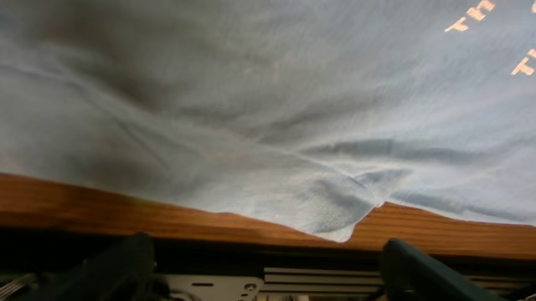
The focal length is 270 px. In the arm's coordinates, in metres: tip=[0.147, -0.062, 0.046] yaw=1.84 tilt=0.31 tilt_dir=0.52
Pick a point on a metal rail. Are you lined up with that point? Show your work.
Metal rail: pixel (318, 280)
Where the gripper would land: (259, 136)
Error right in the image ≈ 0.049 m
Error up in the image ≈ -0.156 m
Image right, in the arm's axes = (cos(yaw), sin(yaw)) = (cos(1.84), sin(1.84)) = (-0.266, 0.964)
Image up, in the arm's axes = (-sin(yaw), cos(yaw)) = (-0.964, -0.266)
Move = error right · image right + error up · image up = 0.049 · (-0.266, 0.964) + (-0.156) · (-0.964, -0.266) = (0.137, 0.089) m
Goal = tip + move = (0.147, -0.062) + (0.137, 0.089) = (0.284, 0.027) m
Distance to move = √(0.137² + 0.089²) = 0.163 m
Lined up (within 0.02 m)? 0.163 ≥ 0.02, so no
